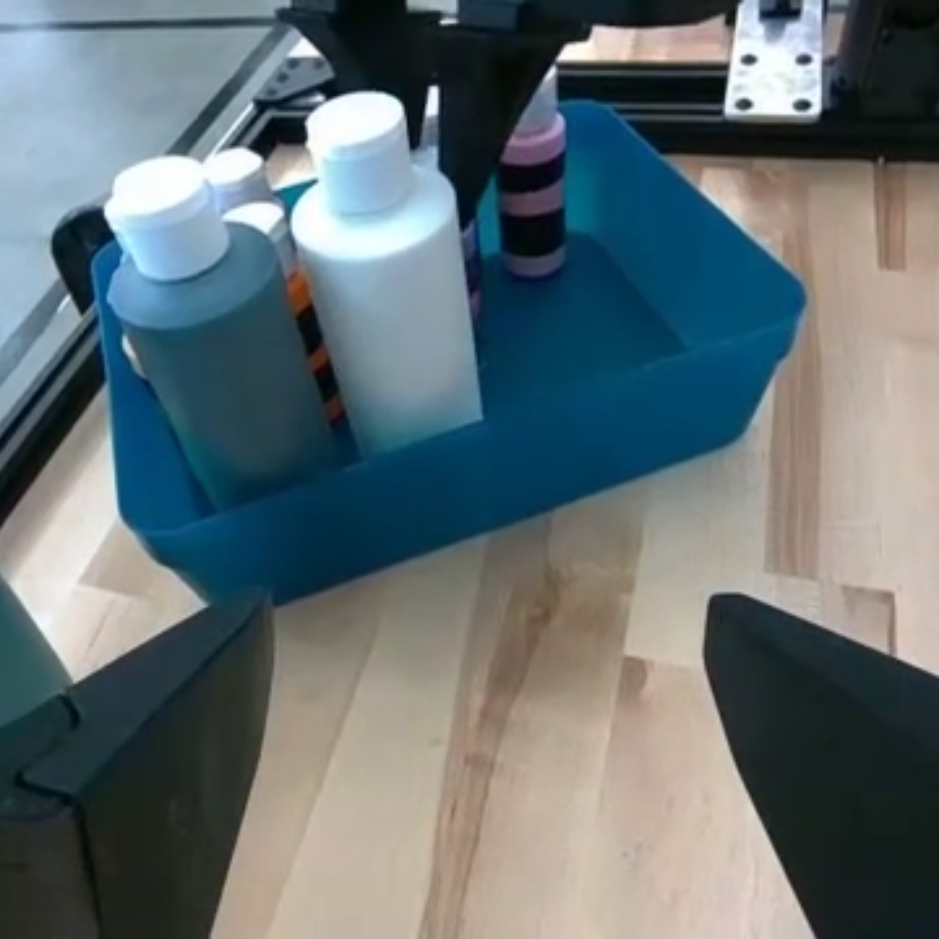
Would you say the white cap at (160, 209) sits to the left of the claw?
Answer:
yes
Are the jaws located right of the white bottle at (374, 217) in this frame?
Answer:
yes
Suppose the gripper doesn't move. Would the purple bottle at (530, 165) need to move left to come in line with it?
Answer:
yes
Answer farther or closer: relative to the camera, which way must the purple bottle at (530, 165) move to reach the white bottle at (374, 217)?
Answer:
closer
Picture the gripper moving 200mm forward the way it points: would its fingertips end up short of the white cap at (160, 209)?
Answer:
no
